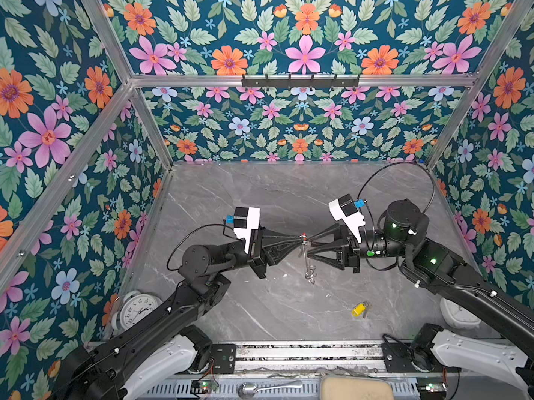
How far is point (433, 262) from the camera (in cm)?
49.4
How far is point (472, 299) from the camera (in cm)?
46.0
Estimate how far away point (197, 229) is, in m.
0.462
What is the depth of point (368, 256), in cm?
54.7
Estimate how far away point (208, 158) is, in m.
1.257
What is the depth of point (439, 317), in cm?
82.8
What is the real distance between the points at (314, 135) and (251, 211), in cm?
72.6
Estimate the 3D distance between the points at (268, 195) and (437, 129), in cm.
75.3
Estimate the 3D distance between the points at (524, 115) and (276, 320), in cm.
93.8
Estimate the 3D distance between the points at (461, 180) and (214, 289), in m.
0.997
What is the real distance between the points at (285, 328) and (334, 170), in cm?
66.9
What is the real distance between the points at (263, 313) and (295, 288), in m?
0.125
